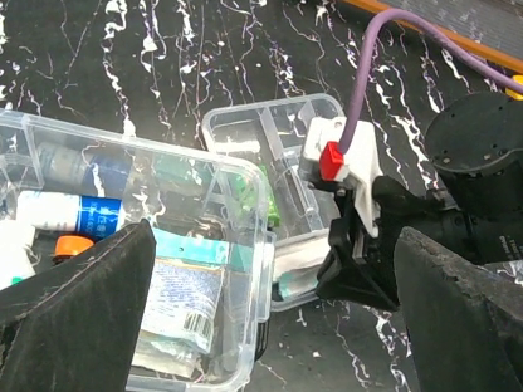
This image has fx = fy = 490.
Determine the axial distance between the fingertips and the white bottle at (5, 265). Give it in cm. Around 10.0 centimetres.
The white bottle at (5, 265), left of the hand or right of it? Left.
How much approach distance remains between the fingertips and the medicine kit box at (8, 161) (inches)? Around 6.5 inches.
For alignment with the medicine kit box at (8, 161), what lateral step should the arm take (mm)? Left by 206 millimetres.
